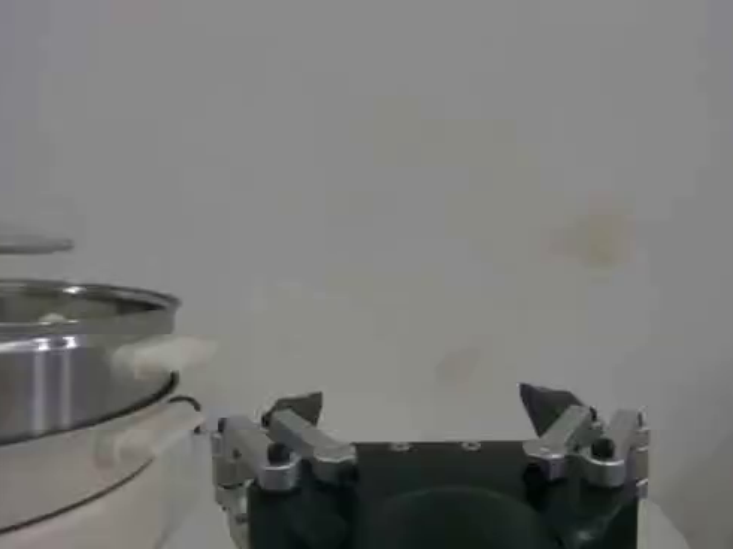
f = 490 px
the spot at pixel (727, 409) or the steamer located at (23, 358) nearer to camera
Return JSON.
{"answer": "steamer located at (23, 358)"}
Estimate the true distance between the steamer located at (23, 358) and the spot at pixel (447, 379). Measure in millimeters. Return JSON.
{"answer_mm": 468}
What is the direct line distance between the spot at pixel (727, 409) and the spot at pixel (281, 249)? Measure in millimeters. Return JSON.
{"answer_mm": 619}
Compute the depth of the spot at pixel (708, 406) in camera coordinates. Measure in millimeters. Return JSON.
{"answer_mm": 589}
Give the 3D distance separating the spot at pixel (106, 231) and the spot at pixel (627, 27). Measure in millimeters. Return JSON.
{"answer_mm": 754}
